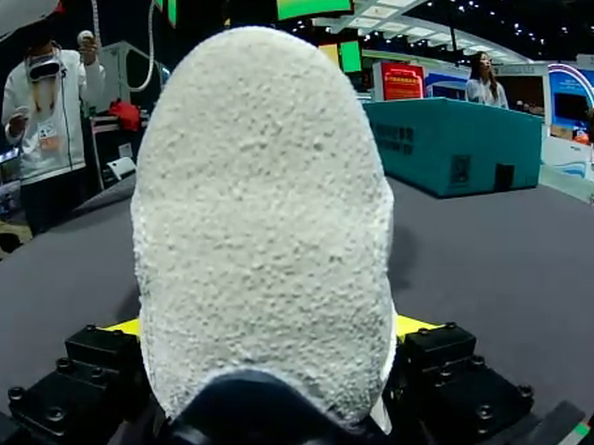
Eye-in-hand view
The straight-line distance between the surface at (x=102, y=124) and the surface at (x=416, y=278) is 224.9 centimeters.
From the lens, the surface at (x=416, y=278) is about 18.8 centimeters away.
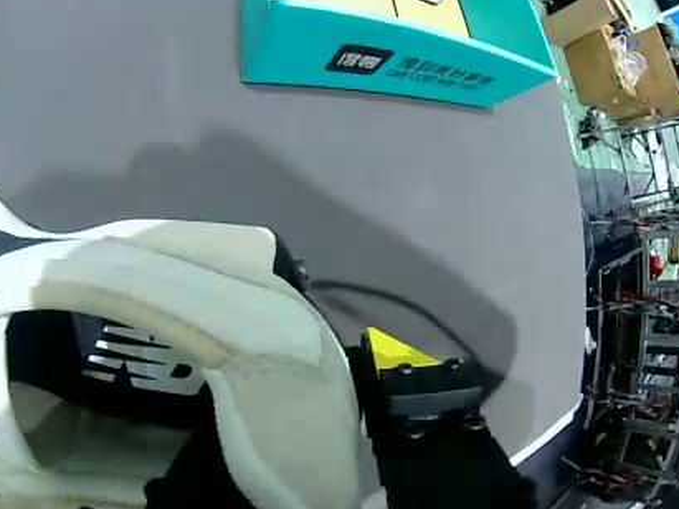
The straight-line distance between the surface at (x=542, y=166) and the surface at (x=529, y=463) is 203.5 centimeters.
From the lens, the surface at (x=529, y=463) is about 165.8 centimeters away.
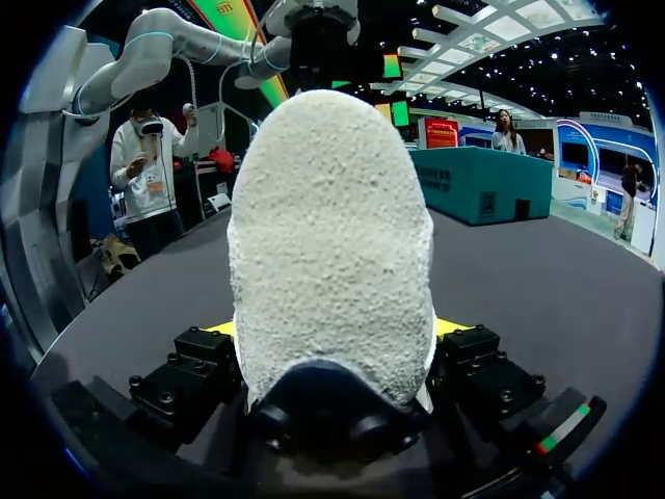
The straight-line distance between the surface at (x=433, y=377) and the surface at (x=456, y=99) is 851.2 centimeters.
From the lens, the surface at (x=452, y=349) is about 6.6 centimeters away.
